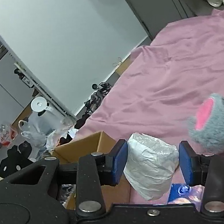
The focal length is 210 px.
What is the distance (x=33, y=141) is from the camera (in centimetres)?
172.4

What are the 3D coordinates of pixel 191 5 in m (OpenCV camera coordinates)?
(0.285, -0.401, 0.691)

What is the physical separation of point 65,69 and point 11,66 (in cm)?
126.6

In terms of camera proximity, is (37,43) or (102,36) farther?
(102,36)

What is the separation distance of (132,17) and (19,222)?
1.803 m

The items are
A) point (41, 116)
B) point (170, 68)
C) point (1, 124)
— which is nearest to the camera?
point (170, 68)

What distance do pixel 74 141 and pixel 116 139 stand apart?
107mm

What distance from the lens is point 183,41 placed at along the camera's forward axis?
21.18 inches

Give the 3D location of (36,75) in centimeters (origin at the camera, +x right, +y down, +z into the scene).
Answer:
(-52.5, -24.0, 139.9)

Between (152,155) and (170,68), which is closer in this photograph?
(152,155)

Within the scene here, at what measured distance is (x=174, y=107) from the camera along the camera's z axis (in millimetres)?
432

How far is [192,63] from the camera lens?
1.554 feet

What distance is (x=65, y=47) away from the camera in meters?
1.446

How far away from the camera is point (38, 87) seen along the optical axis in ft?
5.507

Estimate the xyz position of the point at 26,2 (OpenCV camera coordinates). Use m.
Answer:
(-0.604, -0.703, 1.222)

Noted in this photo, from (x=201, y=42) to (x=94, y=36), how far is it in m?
1.163

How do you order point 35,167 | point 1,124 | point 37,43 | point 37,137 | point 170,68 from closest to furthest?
point 35,167, point 170,68, point 37,43, point 37,137, point 1,124

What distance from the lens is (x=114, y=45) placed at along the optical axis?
1.631m

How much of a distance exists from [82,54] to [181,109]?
123.7 centimetres

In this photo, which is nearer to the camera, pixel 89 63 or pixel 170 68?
pixel 170 68

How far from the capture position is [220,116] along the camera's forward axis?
0.848 feet

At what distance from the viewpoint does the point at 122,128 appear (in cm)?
49.5

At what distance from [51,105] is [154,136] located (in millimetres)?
1246
